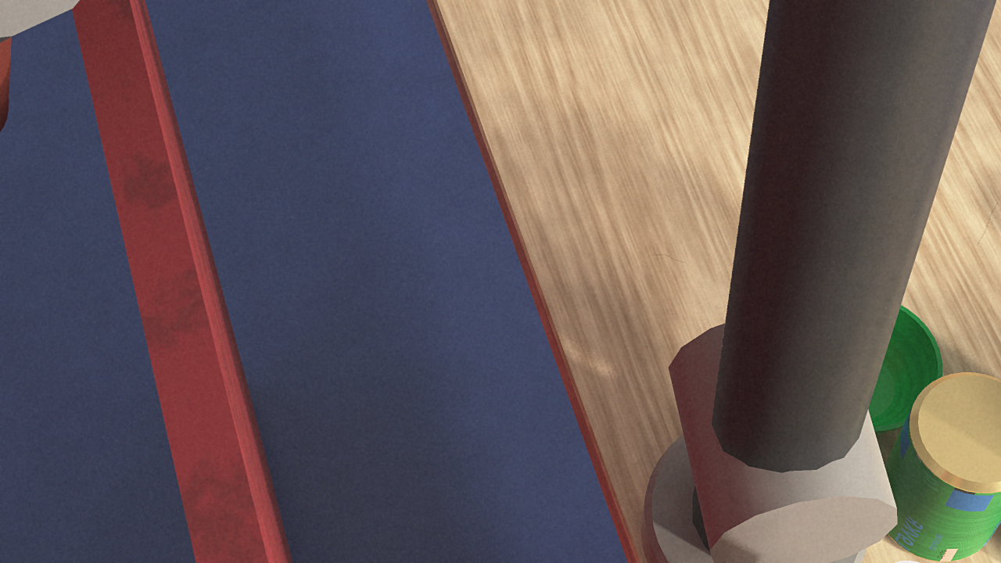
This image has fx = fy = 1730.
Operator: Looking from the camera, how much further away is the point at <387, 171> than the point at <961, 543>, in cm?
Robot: My estimate is 104.8 centimetres.
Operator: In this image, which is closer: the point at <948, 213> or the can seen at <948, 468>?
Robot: It's the can seen at <948, 468>.
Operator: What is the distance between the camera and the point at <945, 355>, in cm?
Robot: Close to 110.6 centimetres.
